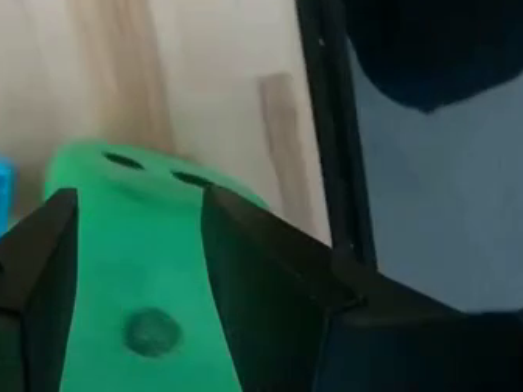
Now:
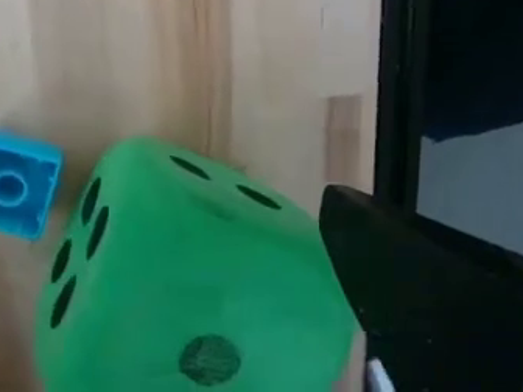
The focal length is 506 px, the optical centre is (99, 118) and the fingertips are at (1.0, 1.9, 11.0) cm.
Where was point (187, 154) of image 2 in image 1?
[125, 149]
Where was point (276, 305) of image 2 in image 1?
[201, 273]
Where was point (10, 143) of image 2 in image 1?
out of view
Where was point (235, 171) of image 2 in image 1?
[175, 157]
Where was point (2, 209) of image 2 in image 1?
out of view
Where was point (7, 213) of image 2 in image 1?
out of view
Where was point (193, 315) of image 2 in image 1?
[126, 294]
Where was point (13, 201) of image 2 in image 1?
out of view
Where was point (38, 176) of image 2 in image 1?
out of view
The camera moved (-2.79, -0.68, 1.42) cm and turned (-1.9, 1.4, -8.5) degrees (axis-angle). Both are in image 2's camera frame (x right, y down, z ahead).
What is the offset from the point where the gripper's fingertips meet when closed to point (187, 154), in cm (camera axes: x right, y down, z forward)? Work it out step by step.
Same point in image 1: (125, 149)
Lens distortion: small
With the camera's turn undone = (125, 149) rotated by (1.9, -1.4, 8.5) degrees = (109, 135)
Shift in x = 109 - 187 = -78 px
Pixels from centre = 109 - 99 = 10 px
Depth = (focal length * move right - pixels from centre * move ahead) / shift = (506 * (-2.79) - 10 * 1.42) / (-78) = (-1411.74 - 14.2) / (-78) = -1425.94 / (-78) = 18.3 cm
Right of the camera = (x - centre x) * depth / focal length = (187 - 99) * 18.3 / 506 = 3.2 cm
Down from the camera = (y - centre y) * depth / focal length = (154 - 118) * 18.3 / 506 = 1.3 cm
Offset = (right, down, depth) - fingertips = (3.2, 1.3, 18.3) - (1.0, 1.9, 11.0) = (2.2, -0.6, 7.3) cm
Is that point where the fingertips would close? no
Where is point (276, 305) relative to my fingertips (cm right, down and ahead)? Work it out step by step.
Same point in image 1: (201, 273)
Lens distortion: small
With the camera's turn undone = (201, 273) rotated by (1.9, -1.4, 8.5) degrees = (165, 267)
Shift in x = 165 - 276 = -111 px
Pixels from centre = 165 - 99 = 66 px
Depth = (focal length * move right - pixels from centre * move ahead) / shift = (506 * (-2.79) - 66 * 1.42) / (-111) = (-1411.74 - 93.72) / (-111) = -1505.46 / (-111) = 13.6 cm
Right of the camera = (x - centre x) * depth / focal length = (276 - 99) * 13.6 / 506 = 4.8 cm
Down from the camera = (y - centre y) * depth / focal length = (305 - 118) * 13.6 / 506 = 5.0 cm
Offset = (right, down, depth) - fingertips = (4.8, 5.0, 13.6) - (1.0, 1.9, 11.0) = (3.8, 3.1, 2.6) cm
Is that point where the fingertips would close? no
